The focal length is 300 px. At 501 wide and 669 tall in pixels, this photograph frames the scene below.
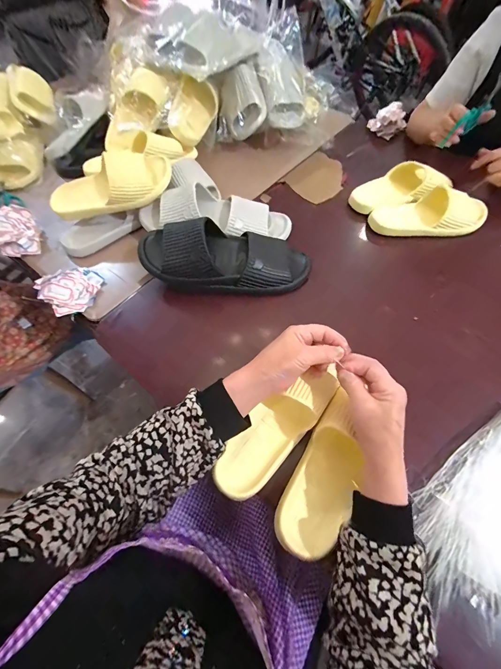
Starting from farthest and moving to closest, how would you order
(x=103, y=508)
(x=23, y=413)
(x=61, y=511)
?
(x=23, y=413)
(x=103, y=508)
(x=61, y=511)

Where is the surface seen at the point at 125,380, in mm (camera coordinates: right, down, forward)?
(-541, 201, 1297)

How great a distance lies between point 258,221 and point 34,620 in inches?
24.46

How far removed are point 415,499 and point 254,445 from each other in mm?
223

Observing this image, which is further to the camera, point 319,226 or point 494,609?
point 319,226

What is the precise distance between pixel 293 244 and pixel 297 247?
1.1cm

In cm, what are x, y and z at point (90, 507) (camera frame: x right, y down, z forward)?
(-15.4, 16.6, 28.7)

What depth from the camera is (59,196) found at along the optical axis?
0.63m

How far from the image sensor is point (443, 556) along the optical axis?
36.1cm

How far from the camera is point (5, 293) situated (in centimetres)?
86.9

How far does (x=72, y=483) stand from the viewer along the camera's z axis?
0.974ft

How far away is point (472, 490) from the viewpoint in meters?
0.39

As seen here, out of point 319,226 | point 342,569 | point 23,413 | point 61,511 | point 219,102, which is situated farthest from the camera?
point 23,413

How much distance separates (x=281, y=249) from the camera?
1.940ft

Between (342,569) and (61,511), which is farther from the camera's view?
(342,569)

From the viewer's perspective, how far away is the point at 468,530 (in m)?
0.37

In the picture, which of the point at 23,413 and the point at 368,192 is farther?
the point at 23,413

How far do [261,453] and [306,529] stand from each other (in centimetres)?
10.5

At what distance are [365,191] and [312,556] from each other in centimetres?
72.1

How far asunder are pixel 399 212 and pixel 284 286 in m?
0.34

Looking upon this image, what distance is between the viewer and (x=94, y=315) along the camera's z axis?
571 millimetres

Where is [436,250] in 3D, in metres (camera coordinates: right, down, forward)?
(0.397, -0.180, 0.638)

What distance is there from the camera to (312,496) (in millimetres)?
406
